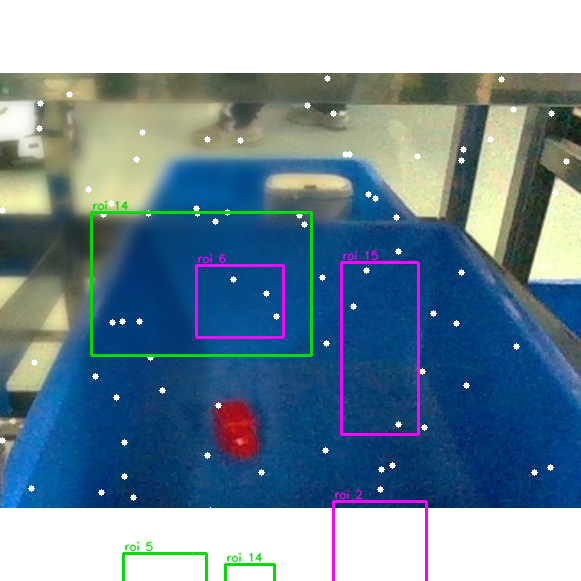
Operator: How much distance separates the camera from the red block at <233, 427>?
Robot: 66.1 cm
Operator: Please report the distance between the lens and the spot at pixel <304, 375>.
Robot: 79.8 cm
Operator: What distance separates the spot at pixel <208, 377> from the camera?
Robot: 78.7 cm
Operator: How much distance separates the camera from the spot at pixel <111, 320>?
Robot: 57.9 cm
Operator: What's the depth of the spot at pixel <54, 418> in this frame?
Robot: 41.5 cm
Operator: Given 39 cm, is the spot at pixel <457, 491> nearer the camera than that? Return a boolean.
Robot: false
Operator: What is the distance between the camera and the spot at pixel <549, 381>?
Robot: 50.0 cm
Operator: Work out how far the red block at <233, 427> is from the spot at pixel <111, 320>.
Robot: 16.2 cm
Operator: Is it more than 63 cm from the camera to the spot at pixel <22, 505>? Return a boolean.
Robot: false
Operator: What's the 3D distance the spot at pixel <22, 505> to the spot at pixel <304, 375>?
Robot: 47.0 cm
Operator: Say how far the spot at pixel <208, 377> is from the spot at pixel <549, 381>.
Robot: 39.4 cm
